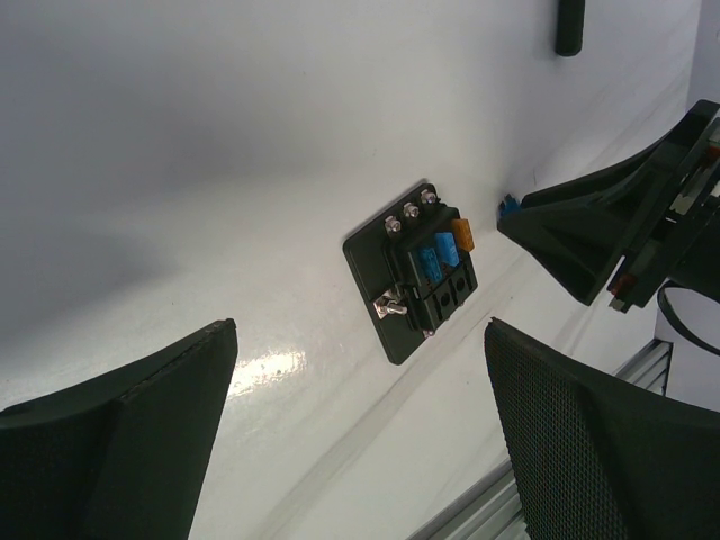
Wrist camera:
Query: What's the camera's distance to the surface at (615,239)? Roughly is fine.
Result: ~240 mm.
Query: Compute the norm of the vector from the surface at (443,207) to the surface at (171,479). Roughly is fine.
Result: ~195 mm.
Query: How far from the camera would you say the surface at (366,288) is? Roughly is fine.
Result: ~232 mm.
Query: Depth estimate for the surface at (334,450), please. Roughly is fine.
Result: ~244 mm.
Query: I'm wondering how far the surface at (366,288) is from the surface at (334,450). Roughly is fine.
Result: ~93 mm.
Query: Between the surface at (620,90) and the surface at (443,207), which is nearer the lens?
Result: The surface at (443,207).
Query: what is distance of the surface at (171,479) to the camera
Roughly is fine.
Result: ~102 mm.
